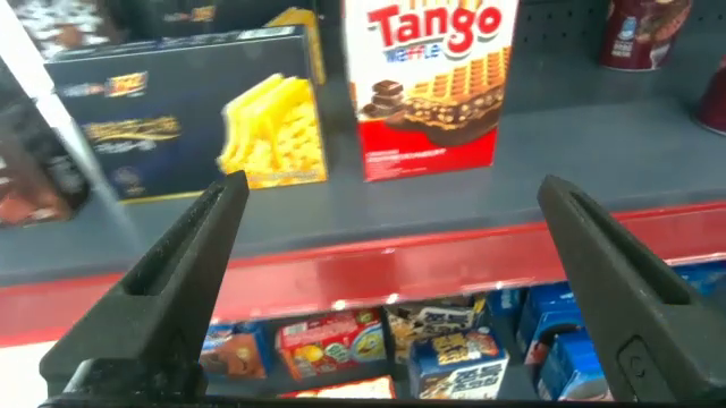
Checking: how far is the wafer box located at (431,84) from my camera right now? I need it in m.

~0.237 metres.

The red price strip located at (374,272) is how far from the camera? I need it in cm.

~23.5 centimetres.

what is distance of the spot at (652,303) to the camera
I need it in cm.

~7.5 centimetres.

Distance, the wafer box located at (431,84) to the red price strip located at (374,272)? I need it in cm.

~12.4 centimetres.

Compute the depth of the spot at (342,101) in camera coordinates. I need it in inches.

~15.1 inches.

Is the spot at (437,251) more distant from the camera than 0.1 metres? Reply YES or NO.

YES.

